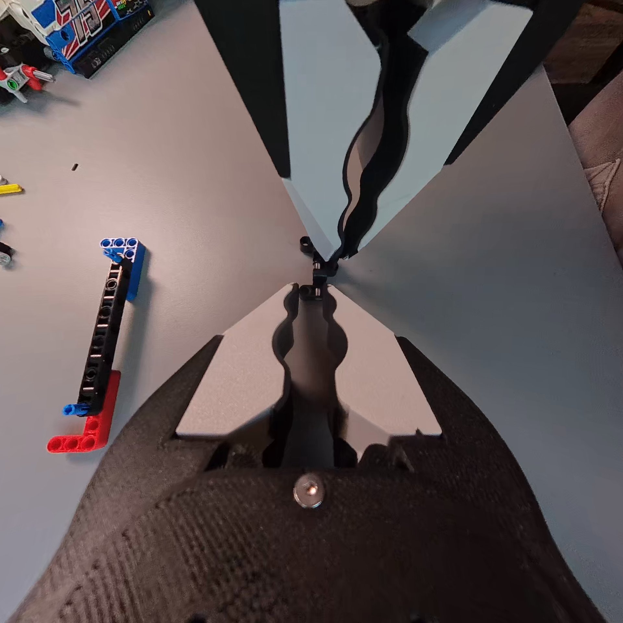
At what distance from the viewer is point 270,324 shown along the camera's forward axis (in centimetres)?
10.1

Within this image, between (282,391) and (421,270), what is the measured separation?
0.425ft

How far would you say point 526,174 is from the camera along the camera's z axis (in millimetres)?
189

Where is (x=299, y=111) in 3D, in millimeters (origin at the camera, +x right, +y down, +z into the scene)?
(-3, -54, 70)

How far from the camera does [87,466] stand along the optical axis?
131 millimetres

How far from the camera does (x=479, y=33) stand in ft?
0.21

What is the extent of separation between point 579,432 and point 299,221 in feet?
0.65

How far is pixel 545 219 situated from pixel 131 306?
0.28 metres

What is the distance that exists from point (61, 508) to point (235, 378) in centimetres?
13.0

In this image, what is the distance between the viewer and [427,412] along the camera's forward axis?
0.227 feet

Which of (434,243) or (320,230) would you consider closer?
(320,230)

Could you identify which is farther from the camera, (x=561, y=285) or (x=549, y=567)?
(x=561, y=285)

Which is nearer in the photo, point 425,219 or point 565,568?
point 565,568

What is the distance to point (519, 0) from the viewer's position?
62mm

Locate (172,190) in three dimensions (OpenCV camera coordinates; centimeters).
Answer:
(-9.8, -8.5, 18.4)

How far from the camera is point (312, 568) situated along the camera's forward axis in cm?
4.1

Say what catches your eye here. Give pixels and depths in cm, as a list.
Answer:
- grey worktop (472,303): 15.9 cm
- small black connector assembly (314,269): 15.6 cm

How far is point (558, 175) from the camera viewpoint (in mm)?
189
